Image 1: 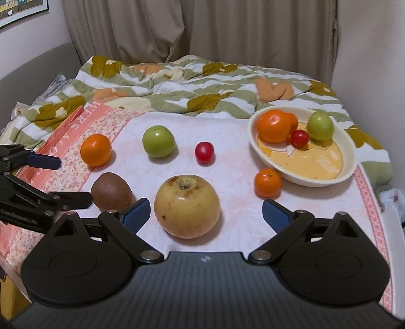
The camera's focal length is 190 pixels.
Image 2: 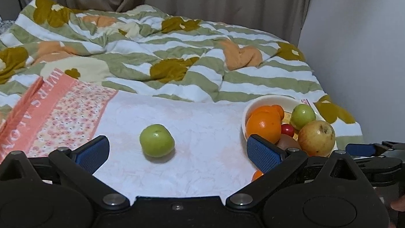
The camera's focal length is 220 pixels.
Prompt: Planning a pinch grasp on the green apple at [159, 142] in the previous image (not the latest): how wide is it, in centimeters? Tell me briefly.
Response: Roughly 5.0 centimetres.

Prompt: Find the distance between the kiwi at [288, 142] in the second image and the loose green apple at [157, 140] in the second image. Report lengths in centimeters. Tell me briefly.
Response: I get 20.8 centimetres.

